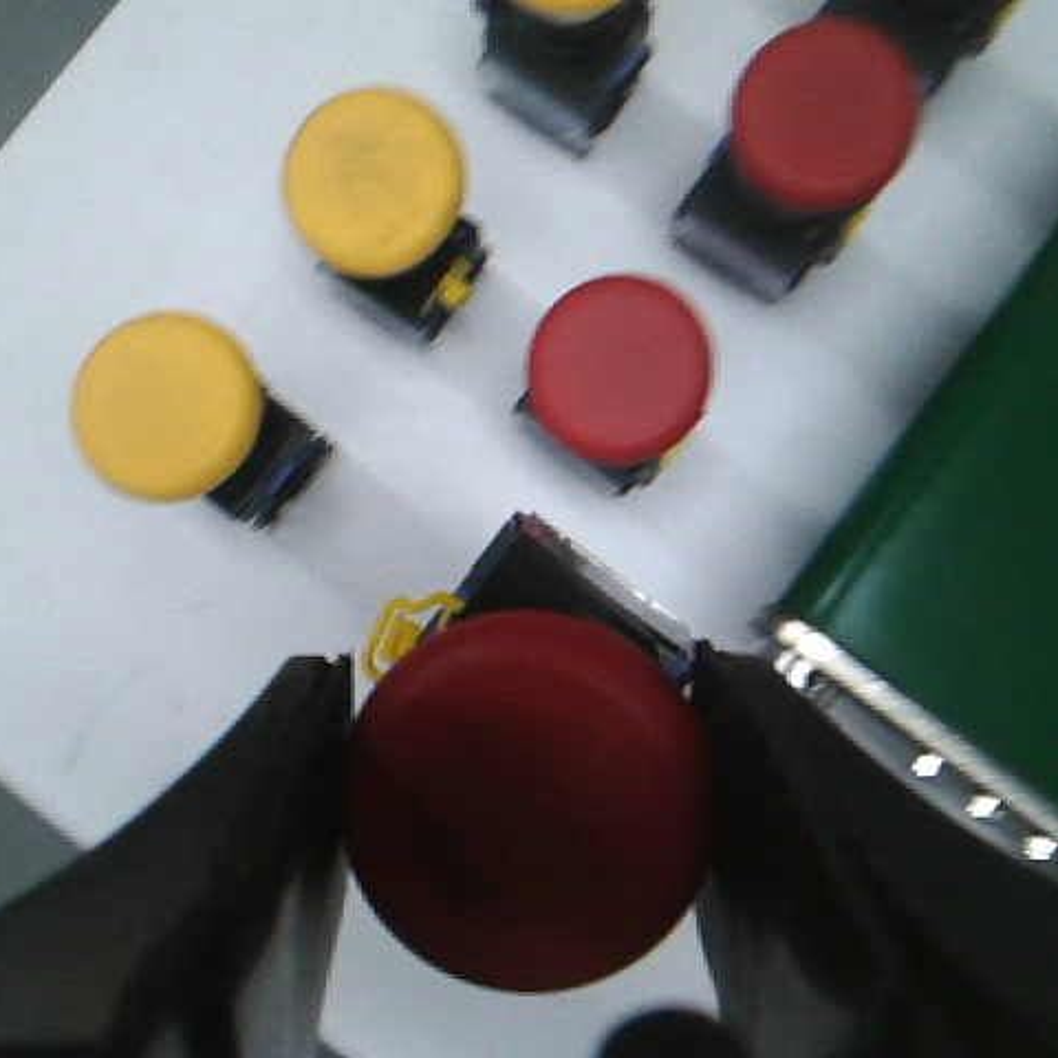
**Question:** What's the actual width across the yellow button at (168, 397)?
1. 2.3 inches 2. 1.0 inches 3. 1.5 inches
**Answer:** 3

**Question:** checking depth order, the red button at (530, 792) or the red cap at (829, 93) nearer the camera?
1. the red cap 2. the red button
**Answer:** 2

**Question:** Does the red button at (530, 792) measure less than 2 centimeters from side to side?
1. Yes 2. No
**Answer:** 2

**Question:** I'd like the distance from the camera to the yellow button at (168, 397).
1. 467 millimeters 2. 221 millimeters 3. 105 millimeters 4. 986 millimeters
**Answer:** 2

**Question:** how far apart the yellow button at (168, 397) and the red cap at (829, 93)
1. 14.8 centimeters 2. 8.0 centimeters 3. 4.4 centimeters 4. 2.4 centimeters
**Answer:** 1

